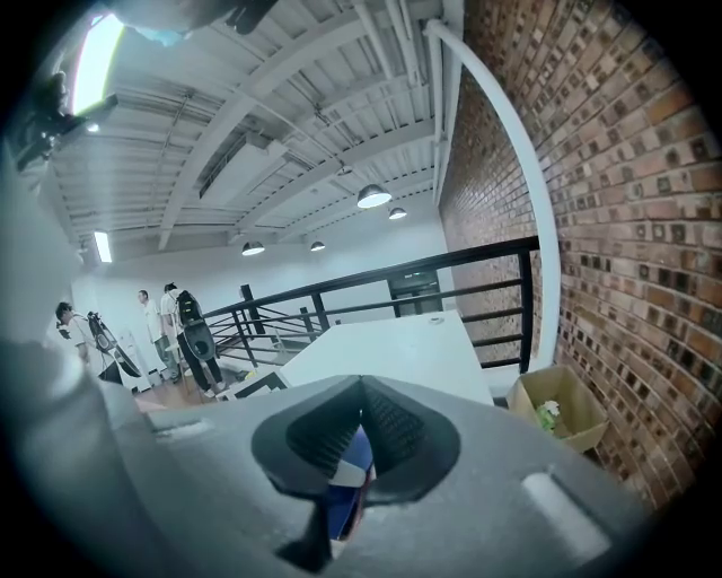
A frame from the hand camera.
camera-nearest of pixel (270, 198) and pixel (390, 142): pixel (390, 142)
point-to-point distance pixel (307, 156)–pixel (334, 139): 54 cm
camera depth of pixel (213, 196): 189 cm
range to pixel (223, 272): 389 cm
